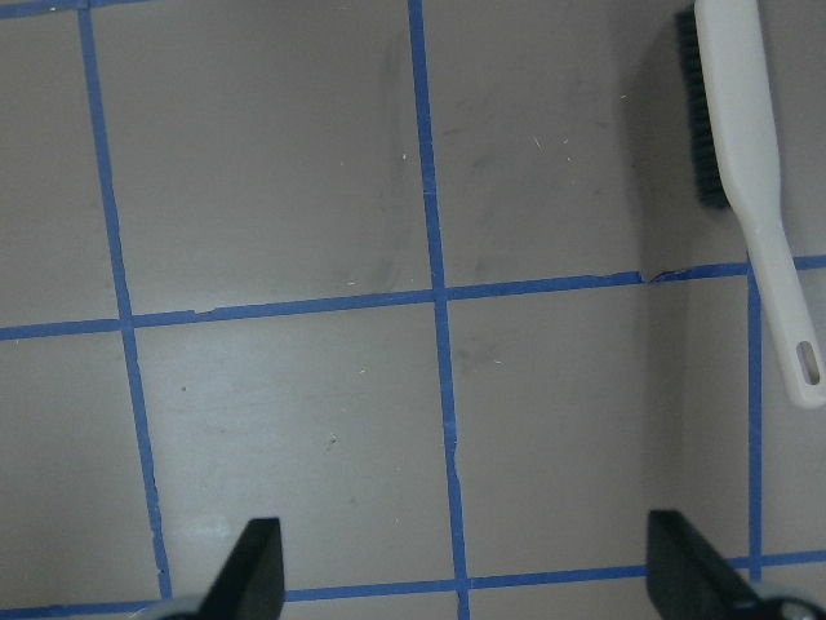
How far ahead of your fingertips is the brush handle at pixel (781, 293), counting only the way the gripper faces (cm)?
22.6 cm.
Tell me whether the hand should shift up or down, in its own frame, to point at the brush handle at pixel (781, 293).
Move up.
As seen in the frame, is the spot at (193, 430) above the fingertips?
Yes.
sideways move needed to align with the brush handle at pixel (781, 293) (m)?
Looks like 0.217 m right.
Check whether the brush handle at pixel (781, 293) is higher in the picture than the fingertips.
Yes.
